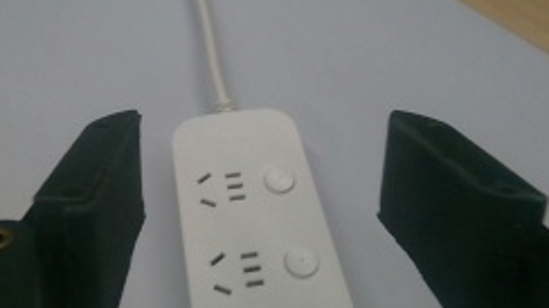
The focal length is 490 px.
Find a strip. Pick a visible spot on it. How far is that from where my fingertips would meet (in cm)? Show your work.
Where the fingertips would meet: pixel (247, 142), depth ≈ 11.2 cm
Strip: pixel (262, 273), depth ≈ 21.2 cm
Forward = object depth − fingertip depth = 21.2 − 11.2 = 10.0 cm
Right of the fingertips ≈ 1.4 cm
Down from the fingertips ≈ 6.2 cm
Straight-line distance = √(forward² + right² + down²) = √(10.0² + 1.4² + 6.2²) = 11.8 cm
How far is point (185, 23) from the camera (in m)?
0.355
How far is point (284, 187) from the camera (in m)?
0.237
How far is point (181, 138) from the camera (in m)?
0.255
